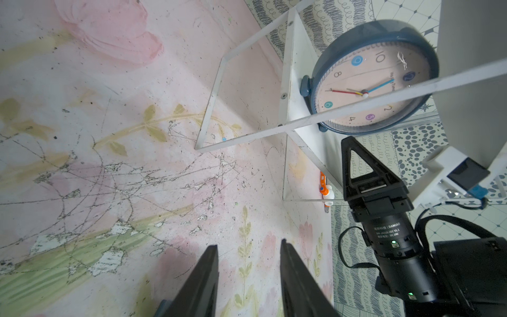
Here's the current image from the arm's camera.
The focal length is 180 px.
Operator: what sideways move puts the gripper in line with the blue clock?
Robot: Right 12.9 centimeters
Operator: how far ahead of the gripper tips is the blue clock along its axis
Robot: 13.4 centimeters
